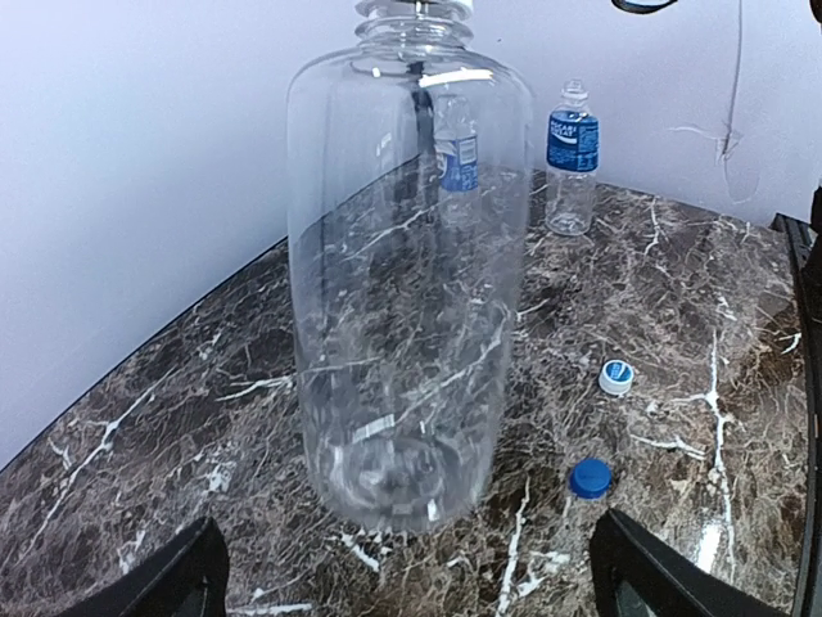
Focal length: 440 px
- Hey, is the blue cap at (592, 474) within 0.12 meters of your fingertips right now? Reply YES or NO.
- NO
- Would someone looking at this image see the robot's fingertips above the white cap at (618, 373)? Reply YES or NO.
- NO.
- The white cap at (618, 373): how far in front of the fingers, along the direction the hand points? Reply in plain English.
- It's 0.24 meters.
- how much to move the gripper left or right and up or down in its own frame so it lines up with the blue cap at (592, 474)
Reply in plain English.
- To center the blue cap at (592, 474) on the tool axis, the gripper moves 0.14 meters to the right and 0.14 meters down.
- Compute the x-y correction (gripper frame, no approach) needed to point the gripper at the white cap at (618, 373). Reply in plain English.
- The alignment correction needed for the white cap at (618, 373) in the gripper's own frame is 0.19 meters to the right and 0.11 meters down.
